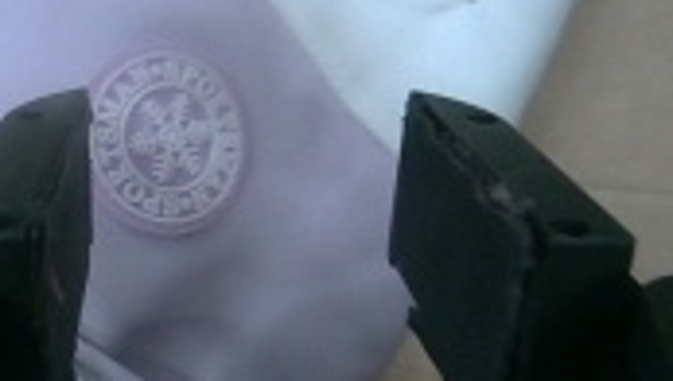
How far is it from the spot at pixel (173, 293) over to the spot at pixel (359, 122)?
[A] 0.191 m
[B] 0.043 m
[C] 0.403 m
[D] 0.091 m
B
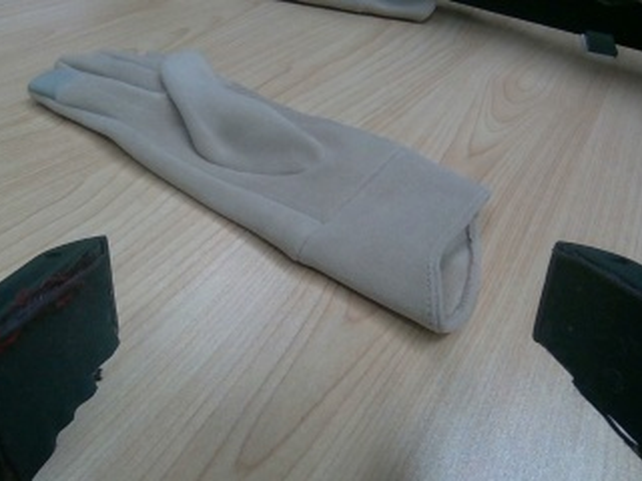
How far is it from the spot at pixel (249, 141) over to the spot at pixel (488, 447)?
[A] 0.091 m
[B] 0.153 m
B
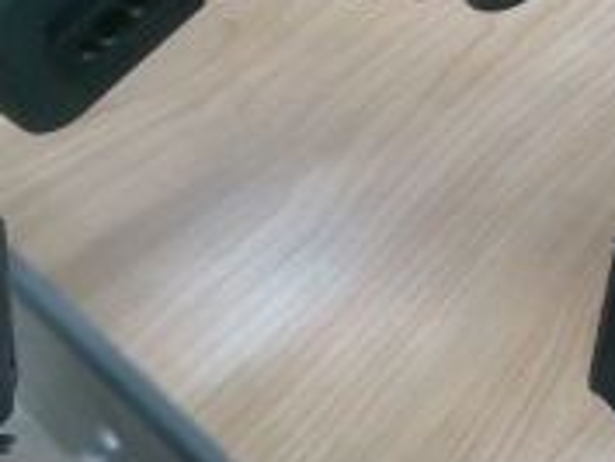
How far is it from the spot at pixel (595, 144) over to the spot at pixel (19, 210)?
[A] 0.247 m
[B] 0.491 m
A
